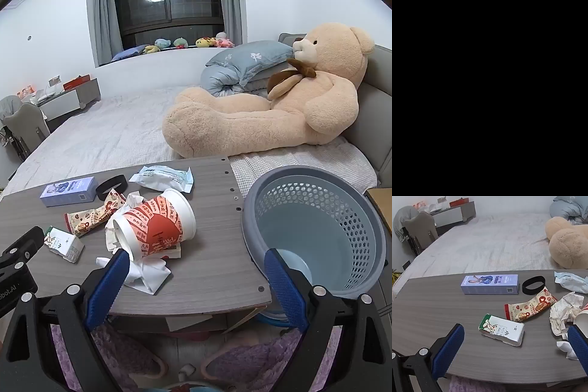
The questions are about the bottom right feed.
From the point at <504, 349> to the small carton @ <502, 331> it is 4cm.
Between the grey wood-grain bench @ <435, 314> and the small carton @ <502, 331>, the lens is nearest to the small carton.
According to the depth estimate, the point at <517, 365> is 20cm from the camera.
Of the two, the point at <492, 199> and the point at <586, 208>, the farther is the point at <492, 199>.
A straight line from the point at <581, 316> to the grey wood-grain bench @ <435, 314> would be 34cm long.
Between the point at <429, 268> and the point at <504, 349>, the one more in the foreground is the point at <504, 349>.
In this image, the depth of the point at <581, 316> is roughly 16cm.
